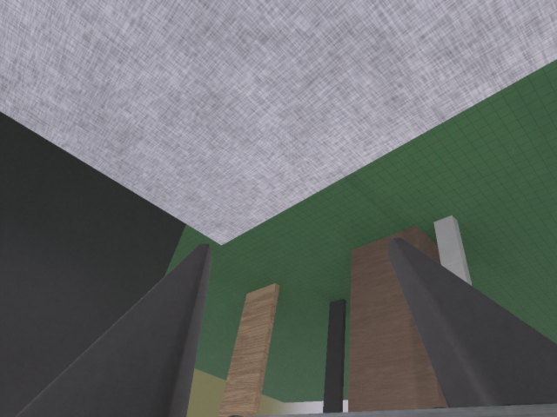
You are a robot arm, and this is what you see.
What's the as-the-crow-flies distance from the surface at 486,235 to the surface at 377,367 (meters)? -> 0.90 metres
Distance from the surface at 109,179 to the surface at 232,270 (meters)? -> 1.78 metres
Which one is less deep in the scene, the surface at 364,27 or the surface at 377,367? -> The surface at 364,27
